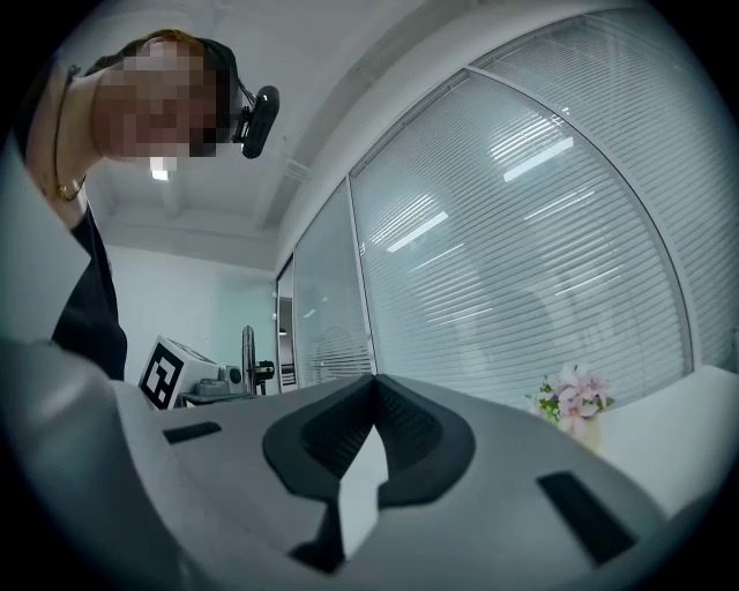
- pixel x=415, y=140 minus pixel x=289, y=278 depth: -144.5 centimeters
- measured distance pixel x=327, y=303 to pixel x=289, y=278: 137.7 centimeters
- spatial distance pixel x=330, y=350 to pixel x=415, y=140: 131.9 centimeters
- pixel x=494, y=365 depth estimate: 43.0 centimeters
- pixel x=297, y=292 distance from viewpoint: 158.9 centimeters
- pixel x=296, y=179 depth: 208.1 centimeters
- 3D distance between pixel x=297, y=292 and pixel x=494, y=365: 159.6 centimeters
